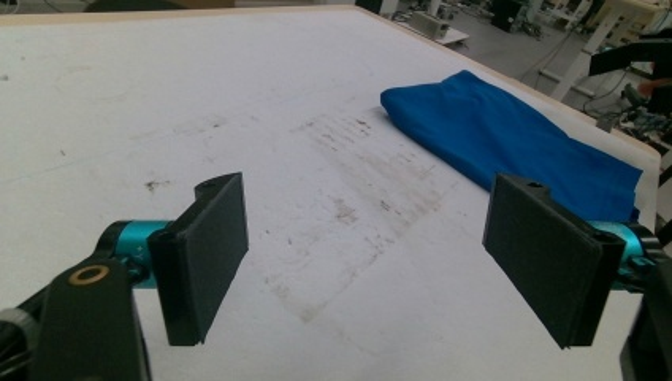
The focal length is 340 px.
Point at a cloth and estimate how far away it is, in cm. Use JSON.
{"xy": [507, 143], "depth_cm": 32.0}
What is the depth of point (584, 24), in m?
4.409
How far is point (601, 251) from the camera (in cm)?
6.6
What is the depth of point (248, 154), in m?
0.238
